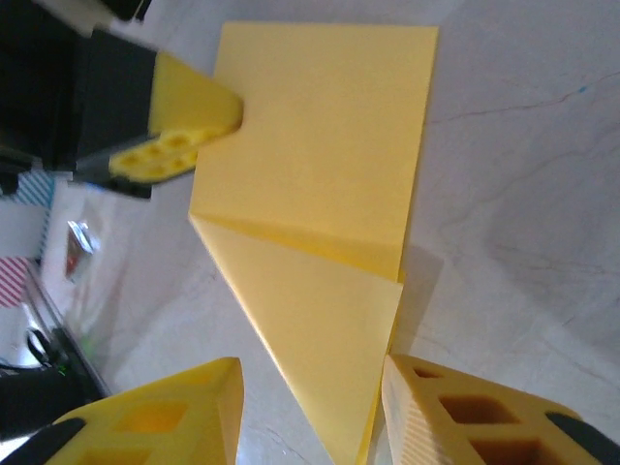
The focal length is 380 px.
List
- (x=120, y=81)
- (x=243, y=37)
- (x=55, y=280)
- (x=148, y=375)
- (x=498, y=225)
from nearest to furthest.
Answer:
(x=498, y=225), (x=120, y=81), (x=243, y=37), (x=148, y=375), (x=55, y=280)

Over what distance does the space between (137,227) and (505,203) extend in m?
0.298

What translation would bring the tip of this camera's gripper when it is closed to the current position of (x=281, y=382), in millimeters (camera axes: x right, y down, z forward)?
(-14, 42, 105)

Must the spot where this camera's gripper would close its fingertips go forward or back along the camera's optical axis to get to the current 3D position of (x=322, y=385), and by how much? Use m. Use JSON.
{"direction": "forward", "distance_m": 0.062}

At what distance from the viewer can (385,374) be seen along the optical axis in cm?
9.1

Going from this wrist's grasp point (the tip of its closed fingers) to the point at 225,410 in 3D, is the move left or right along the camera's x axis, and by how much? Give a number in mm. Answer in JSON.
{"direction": "left", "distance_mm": 18}

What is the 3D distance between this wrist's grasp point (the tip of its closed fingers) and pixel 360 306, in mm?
60

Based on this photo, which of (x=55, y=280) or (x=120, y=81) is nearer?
(x=120, y=81)

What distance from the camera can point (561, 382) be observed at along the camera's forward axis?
0.115 meters

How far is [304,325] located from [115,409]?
9.7 centimetres

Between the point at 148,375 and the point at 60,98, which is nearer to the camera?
the point at 60,98

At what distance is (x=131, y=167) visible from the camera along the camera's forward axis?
0.170 meters

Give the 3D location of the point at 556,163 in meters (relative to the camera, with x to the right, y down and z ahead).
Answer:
(0.081, -0.023, 0.121)

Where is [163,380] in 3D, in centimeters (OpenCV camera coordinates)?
(-2.9, 3.0, 7.8)

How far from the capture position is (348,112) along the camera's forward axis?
0.523 ft

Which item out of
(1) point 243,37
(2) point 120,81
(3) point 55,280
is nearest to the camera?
(2) point 120,81

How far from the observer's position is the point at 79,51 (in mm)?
164

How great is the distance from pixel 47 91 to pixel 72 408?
331 millimetres

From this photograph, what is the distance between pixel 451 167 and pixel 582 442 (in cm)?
10.7

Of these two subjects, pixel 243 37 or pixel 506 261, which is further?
pixel 243 37

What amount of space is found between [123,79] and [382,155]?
0.109 meters

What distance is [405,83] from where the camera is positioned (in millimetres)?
156

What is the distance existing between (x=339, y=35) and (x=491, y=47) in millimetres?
64

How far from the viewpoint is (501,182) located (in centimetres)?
13.2

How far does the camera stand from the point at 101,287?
1.243ft

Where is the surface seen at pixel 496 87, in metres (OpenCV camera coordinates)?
(0.069, -0.053, 0.136)

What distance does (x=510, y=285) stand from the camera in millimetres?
127
